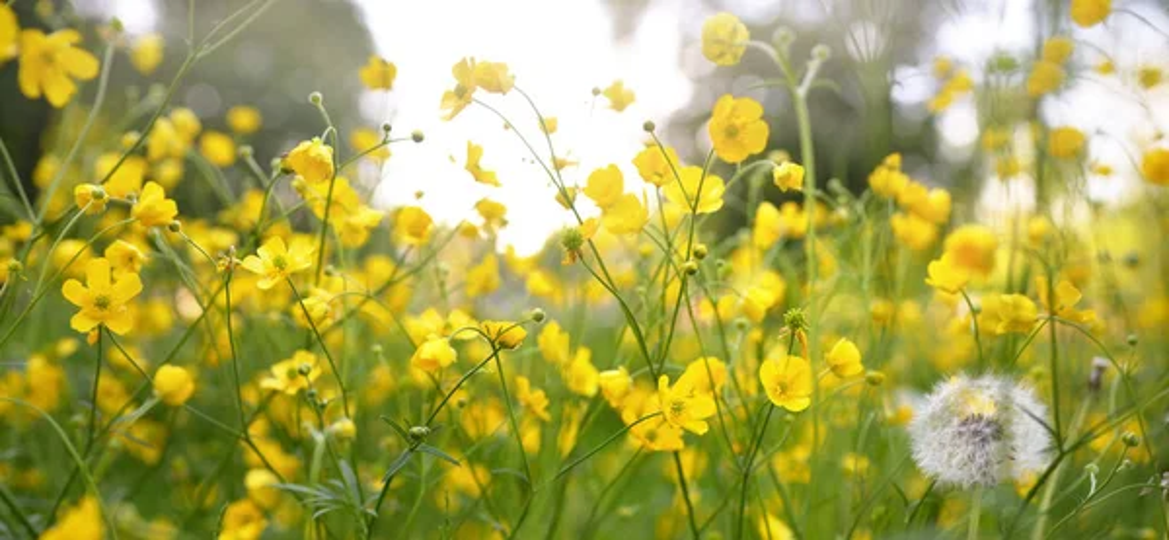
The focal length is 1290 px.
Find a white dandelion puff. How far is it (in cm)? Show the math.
Position in the image: (980, 431)
Endpoints: (910, 435), (1047, 429)
Apparent size = √((1047 - 910)² + (435 - 429)²) = 137 px
True size ≈ 4.0 cm
Distance = focal length × true size / apparent size = 1290 × 4.0 / 137 = 37.7 cm
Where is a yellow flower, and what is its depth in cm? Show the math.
Position in the image: (53, 65)
Endpoints: (20, 63), (100, 67)
Apparent size = √((100 - 20)² + (67 - 63)²) = 80 px
True size ≈ 2.6 cm
Distance = focal length × true size / apparent size = 1290 × 2.6 / 80 = 41.9 cm
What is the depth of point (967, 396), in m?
0.383
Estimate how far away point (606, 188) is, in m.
0.371
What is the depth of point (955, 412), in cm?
38.2
